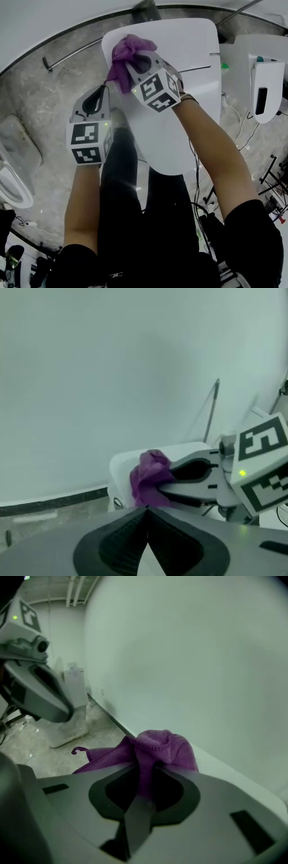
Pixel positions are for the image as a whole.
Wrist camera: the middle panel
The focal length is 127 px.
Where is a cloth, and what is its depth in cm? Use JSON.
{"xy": [149, 476], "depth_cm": 18.8}
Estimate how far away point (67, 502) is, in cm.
60.5
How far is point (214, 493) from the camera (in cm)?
13.7
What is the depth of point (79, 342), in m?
0.333
